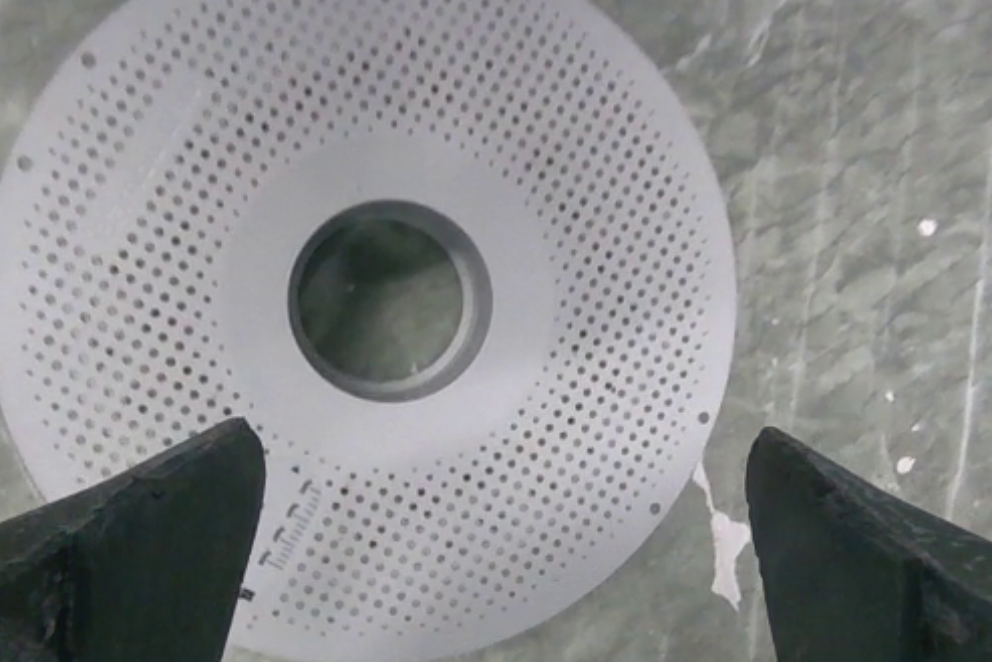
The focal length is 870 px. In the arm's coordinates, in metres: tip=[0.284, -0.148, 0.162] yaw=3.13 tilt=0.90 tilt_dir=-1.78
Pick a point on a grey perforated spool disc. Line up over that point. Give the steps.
Grey perforated spool disc: pixel (353, 67)
Spot straight below the gripper: (437, 393)
Gap right in the image ~ -0.023 m
Gap up in the image ~ 0.087 m
Image right, in the arm's axes = (cos(yaw), sin(yaw)) = (cos(3.13), sin(3.13)) = (-1.000, 0.012)
Image up, in the arm's axes = (-sin(yaw), cos(yaw)) = (-0.012, -1.000)
Move = gap right * image right + gap up * image up = -0.023 * (-1.000, 0.012) + 0.087 * (-0.012, -1.000) = (0.022, -0.087) m
Goal = tip + move = (0.284, -0.148) + (0.022, -0.087) = (0.306, -0.235) m
Distance to move = sqrt(0.022**2 + (-0.087)**2) = 0.090 m
Lined up before moving (within 0.02 m)? 0.090 >= 0.02, so no
